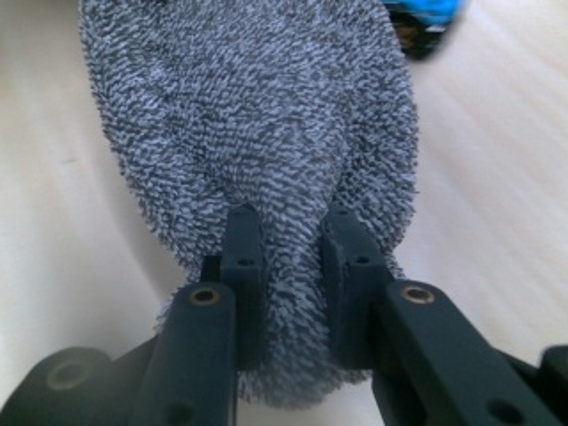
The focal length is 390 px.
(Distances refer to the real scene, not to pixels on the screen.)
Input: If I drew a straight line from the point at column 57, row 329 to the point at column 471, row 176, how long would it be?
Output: 0.179 metres
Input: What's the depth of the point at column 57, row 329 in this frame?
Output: 0.139 metres
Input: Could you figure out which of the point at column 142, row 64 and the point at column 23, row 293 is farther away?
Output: The point at column 23, row 293
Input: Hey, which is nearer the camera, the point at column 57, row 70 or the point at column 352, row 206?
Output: The point at column 352, row 206
